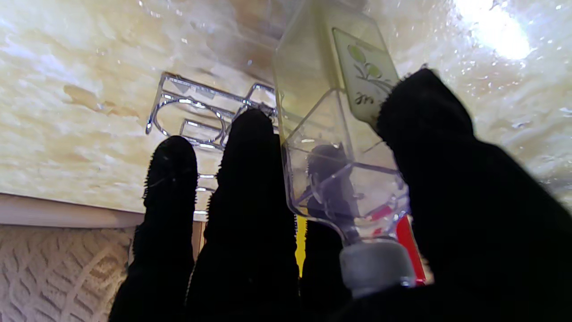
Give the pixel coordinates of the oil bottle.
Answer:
[333, 129]

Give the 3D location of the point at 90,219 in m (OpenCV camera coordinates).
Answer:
(-0.310, 0.100, 0.407)

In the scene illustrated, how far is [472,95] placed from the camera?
20.4 centimetres

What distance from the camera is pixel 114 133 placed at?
9.83 inches

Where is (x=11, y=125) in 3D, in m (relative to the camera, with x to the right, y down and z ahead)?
(-0.262, -0.034, 0.238)

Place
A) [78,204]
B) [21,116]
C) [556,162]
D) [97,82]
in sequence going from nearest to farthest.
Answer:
[97,82], [21,116], [556,162], [78,204]

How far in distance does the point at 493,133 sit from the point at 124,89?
1.164 ft

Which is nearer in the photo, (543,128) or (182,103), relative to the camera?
(182,103)

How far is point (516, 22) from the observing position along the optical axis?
0.495ft

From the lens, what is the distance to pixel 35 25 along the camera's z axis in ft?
0.504

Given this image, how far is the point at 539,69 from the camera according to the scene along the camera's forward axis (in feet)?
0.593

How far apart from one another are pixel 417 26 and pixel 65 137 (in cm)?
33.4

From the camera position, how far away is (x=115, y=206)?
1.398ft

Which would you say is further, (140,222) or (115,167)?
(140,222)

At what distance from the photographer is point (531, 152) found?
27.8cm

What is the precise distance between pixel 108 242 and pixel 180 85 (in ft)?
1.126

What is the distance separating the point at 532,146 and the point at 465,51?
192 mm

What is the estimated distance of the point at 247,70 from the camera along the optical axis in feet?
0.605
